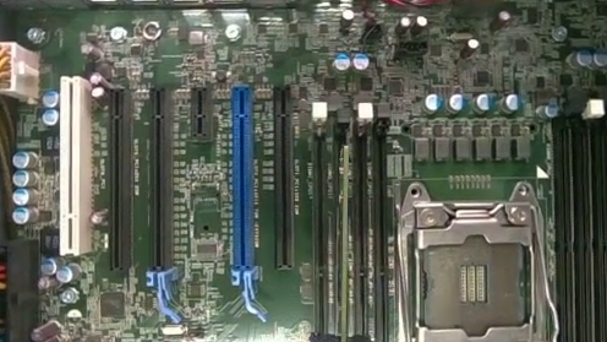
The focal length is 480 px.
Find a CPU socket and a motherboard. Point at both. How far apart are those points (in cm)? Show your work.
CPU socket: at (475, 305), depth ≈ 24.3 cm
Motherboard: at (252, 184), depth ≈ 24.3 cm
Offset across the image ≈ 12.8 cm
Depth offset = 24.3 - 24.3 = 0.0 cm
Straight-line distance = sqrt(offset across the image^2 + depth offset^2) = sqrt(12.8^2 + 0.0^2) = 12.8 cm
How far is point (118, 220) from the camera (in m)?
0.241
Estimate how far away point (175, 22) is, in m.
0.247
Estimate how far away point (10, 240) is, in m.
0.233
